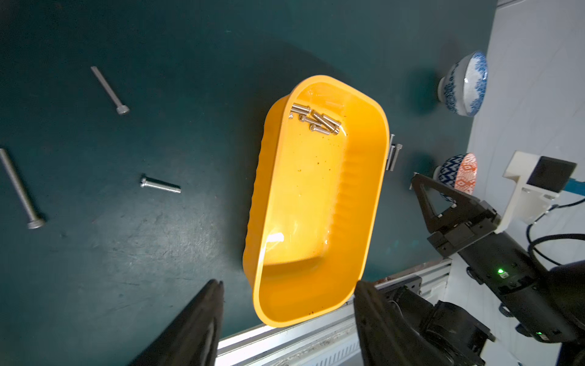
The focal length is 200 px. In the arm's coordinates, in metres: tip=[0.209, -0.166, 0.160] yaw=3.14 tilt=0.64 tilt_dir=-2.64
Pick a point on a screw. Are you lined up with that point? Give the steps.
Screw: at (122, 109)
Spot straight below the gripper: (213, 207)
Error right in the image: about -0.065 m
Error up in the image: about 0.088 m
Image right, in the arm's axes = (cos(yaw), sin(yaw)) = (cos(3.14), sin(3.14)) = (-1.000, 0.002)
Image up, in the arm's axes = (-sin(yaw), cos(yaw)) = (-0.002, -1.000)
Move = error right * image right + error up * image up = -0.065 * (-1.000, 0.002) + 0.088 * (-0.002, -1.000) = (0.065, -0.088) m
Target = tip + move = (0.209, -0.166) + (0.065, -0.088) = (0.274, -0.254) m
Distance to move = sqrt(0.065^2 + (-0.088)^2) = 0.109 m
Lined up (within 0.02 m)? 0.109 >= 0.02, so no
